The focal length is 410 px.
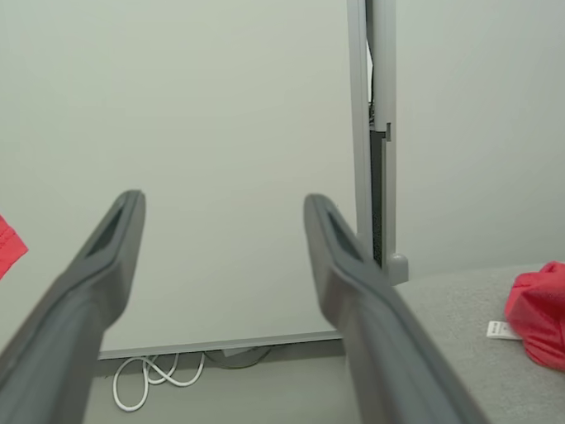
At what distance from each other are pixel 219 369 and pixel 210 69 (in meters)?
0.638

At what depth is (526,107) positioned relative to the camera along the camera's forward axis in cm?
75.6

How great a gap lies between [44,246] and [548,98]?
3.220 ft

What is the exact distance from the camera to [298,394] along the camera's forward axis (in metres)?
0.831

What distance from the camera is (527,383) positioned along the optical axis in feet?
1.163

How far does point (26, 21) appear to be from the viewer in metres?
0.623

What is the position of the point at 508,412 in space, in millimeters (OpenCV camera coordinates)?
(170, 151, 335)

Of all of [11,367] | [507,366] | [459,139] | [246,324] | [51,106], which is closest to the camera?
[11,367]

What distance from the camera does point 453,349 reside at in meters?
0.409

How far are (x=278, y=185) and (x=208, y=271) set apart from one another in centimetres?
22.5

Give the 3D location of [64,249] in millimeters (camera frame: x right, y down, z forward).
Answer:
(-436, 76, 764)

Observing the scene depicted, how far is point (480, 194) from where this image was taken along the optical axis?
80.8cm

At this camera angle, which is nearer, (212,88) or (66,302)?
(66,302)

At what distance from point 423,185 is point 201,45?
1.570ft

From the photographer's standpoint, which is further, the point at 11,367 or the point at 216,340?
the point at 216,340

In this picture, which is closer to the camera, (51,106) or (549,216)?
(51,106)

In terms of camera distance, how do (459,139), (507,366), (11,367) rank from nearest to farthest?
(11,367), (507,366), (459,139)

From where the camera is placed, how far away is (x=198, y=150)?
2.388 feet

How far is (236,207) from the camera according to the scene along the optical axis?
773 mm

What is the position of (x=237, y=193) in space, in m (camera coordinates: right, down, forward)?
(-0.087, -0.034, 0.763)

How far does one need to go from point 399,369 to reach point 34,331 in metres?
0.059

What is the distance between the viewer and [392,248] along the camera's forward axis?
83.2 cm

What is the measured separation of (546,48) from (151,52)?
67.8cm
